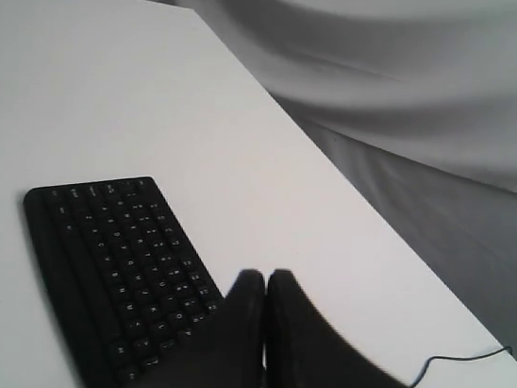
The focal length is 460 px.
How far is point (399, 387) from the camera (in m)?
0.066
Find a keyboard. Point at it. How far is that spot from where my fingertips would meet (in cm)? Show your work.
Where the fingertips would meet: at (265, 327), depth ≈ 12.0 cm
Keyboard: at (131, 289), depth ≈ 43.2 cm
Forward = object depth - fingertip depth = 43.2 - 12.0 = 31.2 cm
Right of the fingertips ≈ -12.0 cm
Down from the fingertips ≈ 5.2 cm
Total distance = √(forward² + right² + down²) = √(31.2² + (-12.0)² + 5.2²) = 33.8 cm
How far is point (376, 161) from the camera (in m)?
1.305
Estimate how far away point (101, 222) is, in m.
0.479
